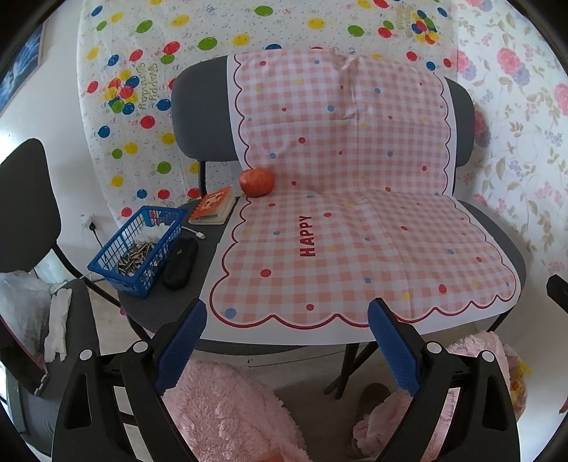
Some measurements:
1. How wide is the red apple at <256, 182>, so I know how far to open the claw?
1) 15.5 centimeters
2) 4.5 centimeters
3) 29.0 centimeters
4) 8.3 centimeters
4
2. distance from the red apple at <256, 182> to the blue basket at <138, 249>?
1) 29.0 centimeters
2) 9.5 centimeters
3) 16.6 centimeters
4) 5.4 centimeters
1
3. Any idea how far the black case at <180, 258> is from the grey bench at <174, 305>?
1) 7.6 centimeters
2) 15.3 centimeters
1
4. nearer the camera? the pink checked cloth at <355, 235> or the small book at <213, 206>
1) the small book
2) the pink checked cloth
2
